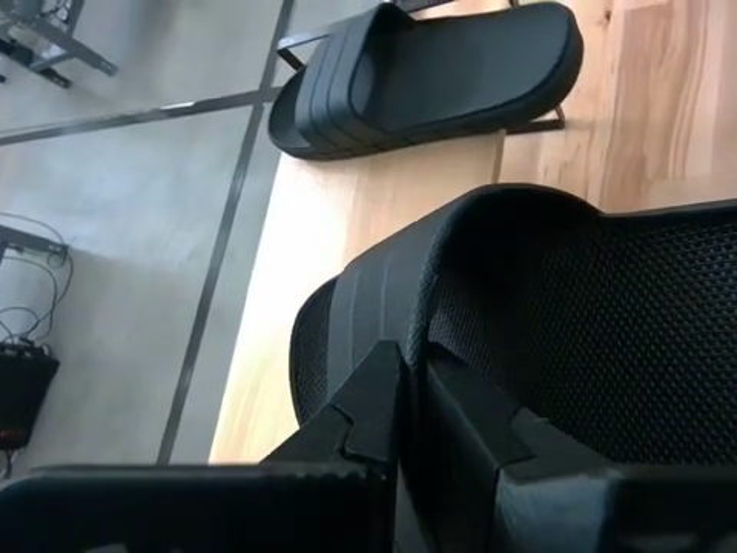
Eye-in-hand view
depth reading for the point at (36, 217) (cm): 306
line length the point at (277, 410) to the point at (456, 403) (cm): 33
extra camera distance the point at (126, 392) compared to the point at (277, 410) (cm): 175
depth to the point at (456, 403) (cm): 7
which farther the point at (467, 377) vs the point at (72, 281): point at (72, 281)
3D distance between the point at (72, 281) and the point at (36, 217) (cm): 78
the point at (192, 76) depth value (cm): 253
